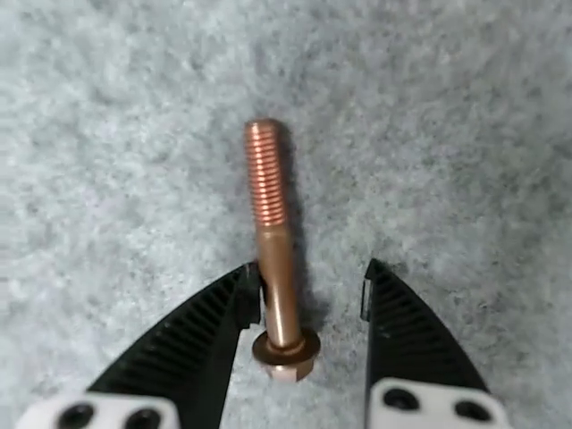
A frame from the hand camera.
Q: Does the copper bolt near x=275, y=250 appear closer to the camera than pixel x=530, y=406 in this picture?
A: Yes.
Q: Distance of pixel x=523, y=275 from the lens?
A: 12.3 cm.
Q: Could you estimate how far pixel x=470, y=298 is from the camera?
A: 12.6 cm.
